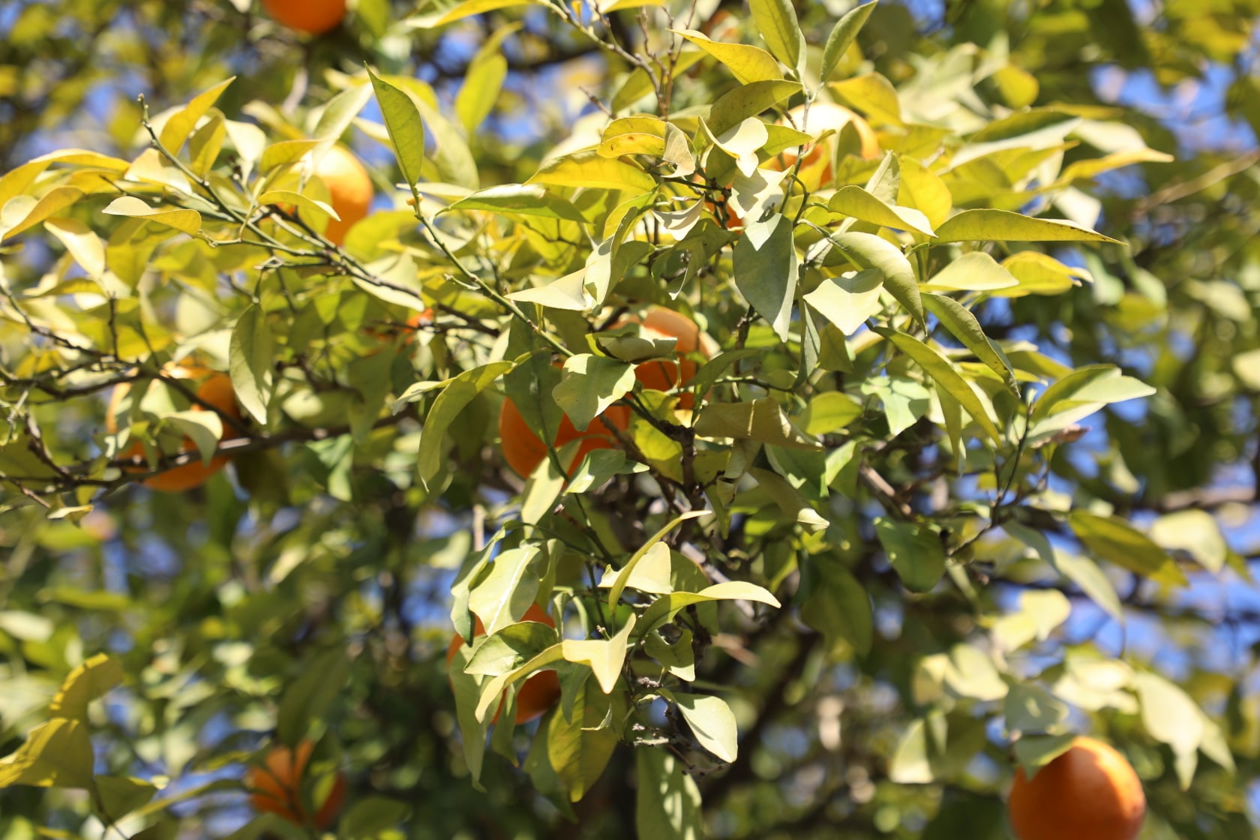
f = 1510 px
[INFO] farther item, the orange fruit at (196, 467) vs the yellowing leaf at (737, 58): the orange fruit
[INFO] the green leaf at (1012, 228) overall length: 0.081 meters
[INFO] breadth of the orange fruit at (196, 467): 0.082 meters
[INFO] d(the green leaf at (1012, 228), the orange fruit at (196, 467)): 0.530 meters
